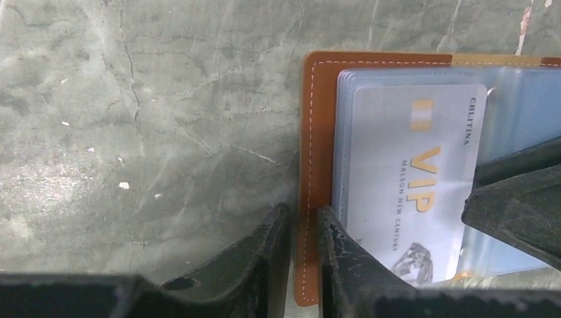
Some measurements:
* **point (396, 65) depth (from camera):** 14.2 cm
* **point (542, 276) range from camera:** 19.4 cm
* **point (516, 92) distance from viewpoint:** 14.5 cm
* **estimated depth of point (548, 196):** 11.5 cm
